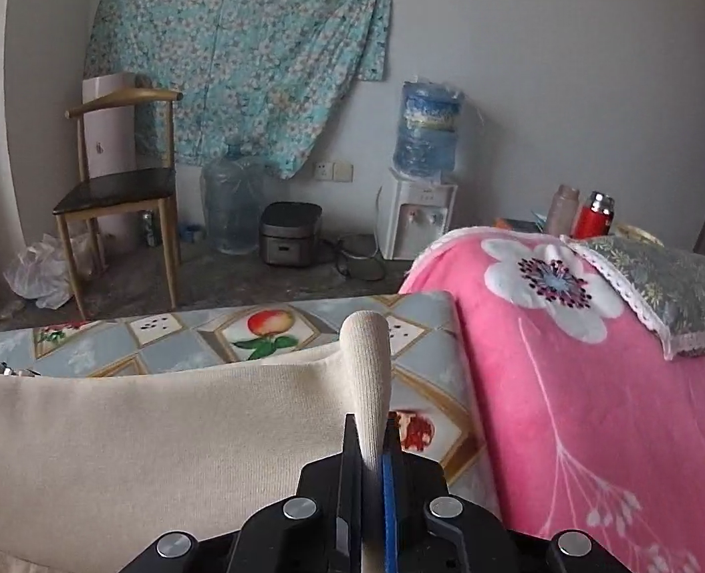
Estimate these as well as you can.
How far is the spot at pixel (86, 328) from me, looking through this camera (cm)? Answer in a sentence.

Looking through the camera, the spot at pixel (86, 328) is about 46.4 centimeters away.

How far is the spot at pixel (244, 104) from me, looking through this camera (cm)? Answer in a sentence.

Looking through the camera, the spot at pixel (244, 104) is about 163.0 centimeters away.

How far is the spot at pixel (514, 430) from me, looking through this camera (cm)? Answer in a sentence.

Looking through the camera, the spot at pixel (514, 430) is about 34.7 centimeters away.

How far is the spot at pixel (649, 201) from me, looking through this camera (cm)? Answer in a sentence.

Looking through the camera, the spot at pixel (649, 201) is about 187.2 centimeters away.

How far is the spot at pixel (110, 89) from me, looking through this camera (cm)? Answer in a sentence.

Looking through the camera, the spot at pixel (110, 89) is about 133.7 centimeters away.

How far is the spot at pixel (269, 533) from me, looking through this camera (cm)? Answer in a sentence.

Looking through the camera, the spot at pixel (269, 533) is about 6.5 centimeters away.

